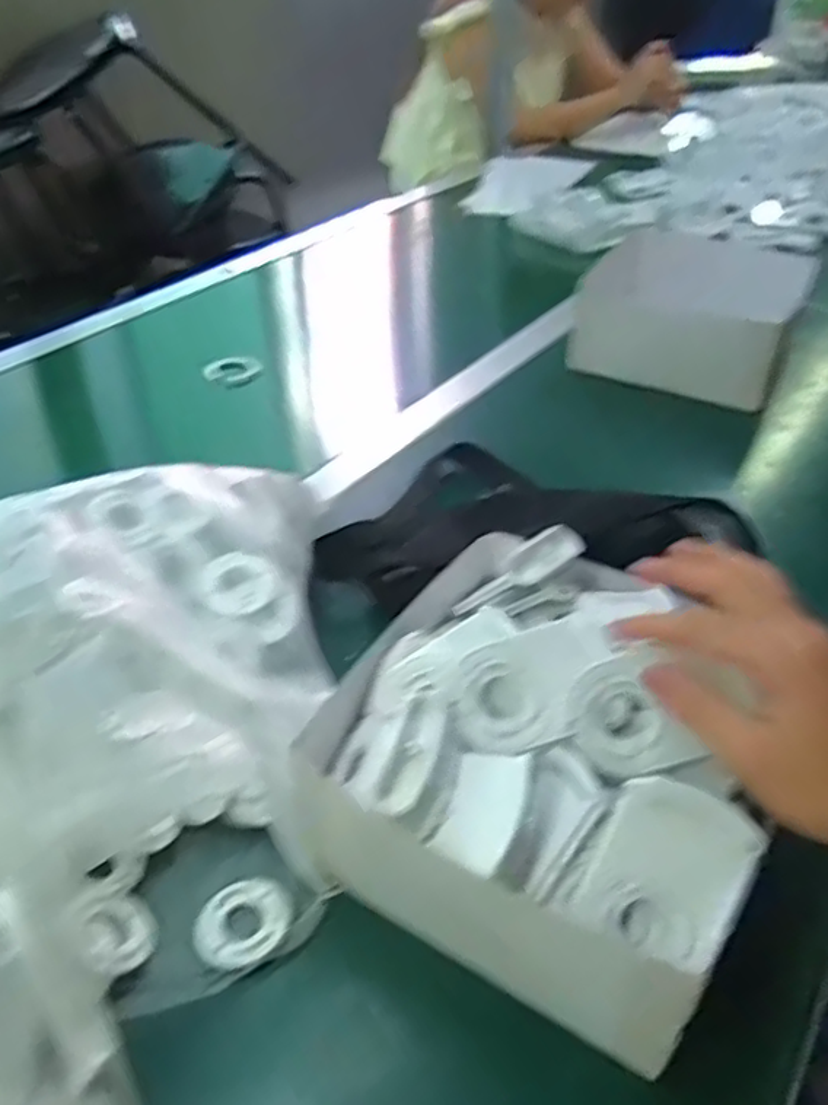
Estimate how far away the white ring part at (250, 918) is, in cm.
41.3
